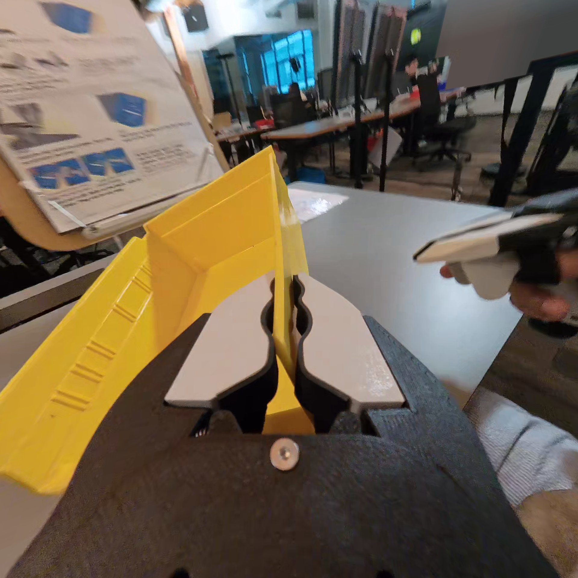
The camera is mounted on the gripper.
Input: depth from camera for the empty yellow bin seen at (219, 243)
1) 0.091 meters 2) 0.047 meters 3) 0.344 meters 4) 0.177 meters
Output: 3)
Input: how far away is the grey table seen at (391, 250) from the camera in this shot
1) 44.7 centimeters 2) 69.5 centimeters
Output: 1)
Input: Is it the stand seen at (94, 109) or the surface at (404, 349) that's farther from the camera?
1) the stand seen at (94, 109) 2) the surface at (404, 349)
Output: 1)
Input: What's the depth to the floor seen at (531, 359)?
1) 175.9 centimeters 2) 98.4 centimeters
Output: 2)
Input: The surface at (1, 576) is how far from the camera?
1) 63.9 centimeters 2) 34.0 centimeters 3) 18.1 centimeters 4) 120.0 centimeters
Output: 3)
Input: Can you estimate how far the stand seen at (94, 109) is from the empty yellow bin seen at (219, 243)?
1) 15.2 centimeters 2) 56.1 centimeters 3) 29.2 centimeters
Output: 3)
